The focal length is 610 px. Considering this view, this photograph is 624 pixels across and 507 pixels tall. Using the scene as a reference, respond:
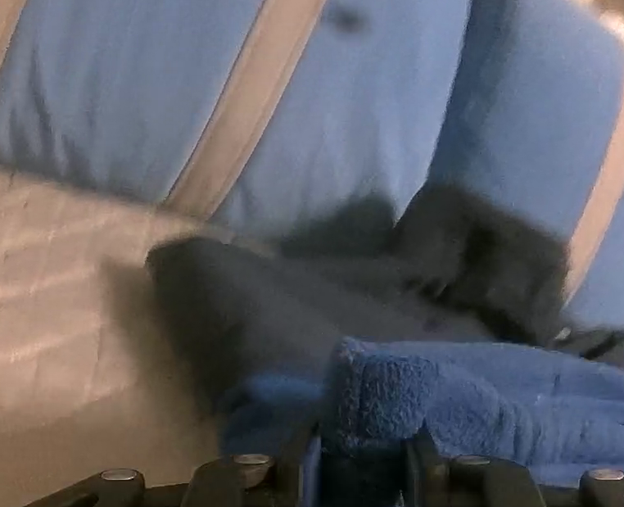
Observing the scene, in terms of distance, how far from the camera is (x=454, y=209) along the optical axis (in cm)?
45.3

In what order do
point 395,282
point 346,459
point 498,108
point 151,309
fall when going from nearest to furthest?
point 346,459 → point 151,309 → point 395,282 → point 498,108

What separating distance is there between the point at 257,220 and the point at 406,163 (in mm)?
136

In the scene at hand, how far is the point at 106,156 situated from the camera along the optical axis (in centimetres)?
41.5

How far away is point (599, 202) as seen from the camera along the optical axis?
588 millimetres

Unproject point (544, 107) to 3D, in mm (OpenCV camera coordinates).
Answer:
(220, -143, 545)

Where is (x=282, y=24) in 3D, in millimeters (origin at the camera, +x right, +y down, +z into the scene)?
(-23, -168, 425)

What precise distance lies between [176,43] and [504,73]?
30.2 cm

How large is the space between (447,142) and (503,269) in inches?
5.42

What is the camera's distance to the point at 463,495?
9.5 centimetres

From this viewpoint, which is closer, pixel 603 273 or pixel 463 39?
pixel 463 39

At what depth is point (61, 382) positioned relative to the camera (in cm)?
29.4

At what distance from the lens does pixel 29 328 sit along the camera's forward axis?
12.30 inches

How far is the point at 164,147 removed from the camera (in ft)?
1.40

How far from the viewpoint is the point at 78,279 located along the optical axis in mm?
364

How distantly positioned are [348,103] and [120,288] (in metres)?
0.22

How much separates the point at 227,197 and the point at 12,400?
24.0cm

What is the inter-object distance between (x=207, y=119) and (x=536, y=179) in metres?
0.32

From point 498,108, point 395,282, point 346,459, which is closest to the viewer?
point 346,459

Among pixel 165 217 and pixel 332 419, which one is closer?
pixel 332 419

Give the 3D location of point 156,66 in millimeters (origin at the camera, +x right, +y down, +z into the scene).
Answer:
(-107, -128, 396)

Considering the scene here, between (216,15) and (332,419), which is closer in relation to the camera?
(332,419)

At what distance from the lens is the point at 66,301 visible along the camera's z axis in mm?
344
